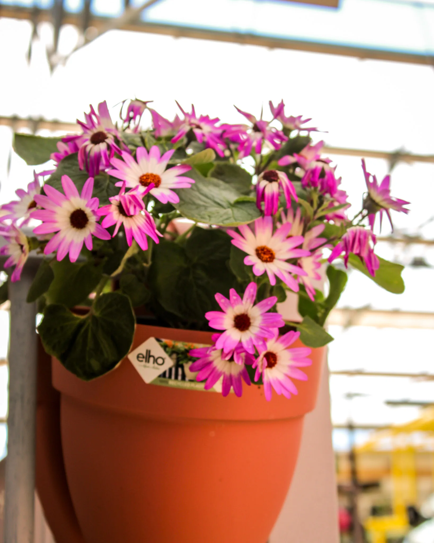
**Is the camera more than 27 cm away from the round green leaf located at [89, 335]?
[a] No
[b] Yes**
[b]

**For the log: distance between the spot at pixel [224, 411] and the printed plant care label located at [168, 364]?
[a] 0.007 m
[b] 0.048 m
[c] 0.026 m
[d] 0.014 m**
[b]

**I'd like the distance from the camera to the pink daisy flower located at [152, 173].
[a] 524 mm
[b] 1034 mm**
[a]

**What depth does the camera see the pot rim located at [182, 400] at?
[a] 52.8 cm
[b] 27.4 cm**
[a]

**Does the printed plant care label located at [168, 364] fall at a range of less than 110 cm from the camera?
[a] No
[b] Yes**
[b]

